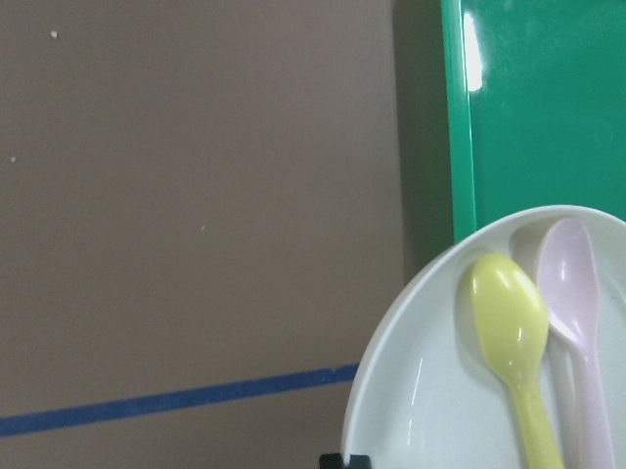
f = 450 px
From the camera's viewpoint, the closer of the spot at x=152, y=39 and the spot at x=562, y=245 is the spot at x=562, y=245.
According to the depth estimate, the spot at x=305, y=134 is 0.281 m from the camera.
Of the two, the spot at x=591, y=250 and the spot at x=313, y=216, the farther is the spot at x=313, y=216.
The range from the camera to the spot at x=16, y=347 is 0.241 m.
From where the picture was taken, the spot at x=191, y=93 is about 0.266 m away.
